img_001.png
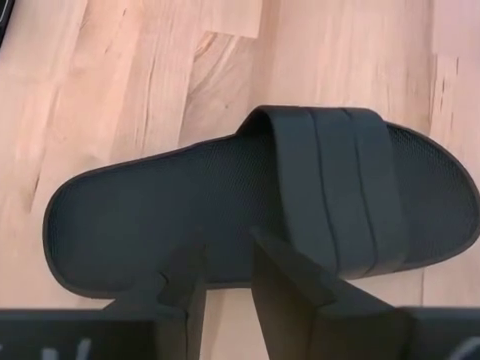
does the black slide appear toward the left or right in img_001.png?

right

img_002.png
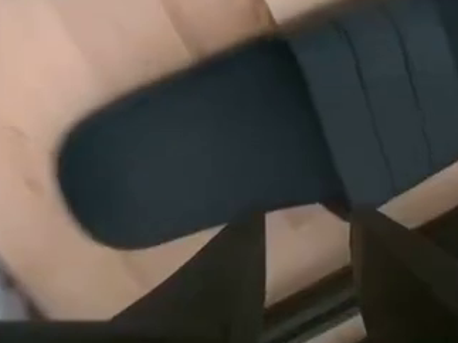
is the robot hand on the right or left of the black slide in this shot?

left

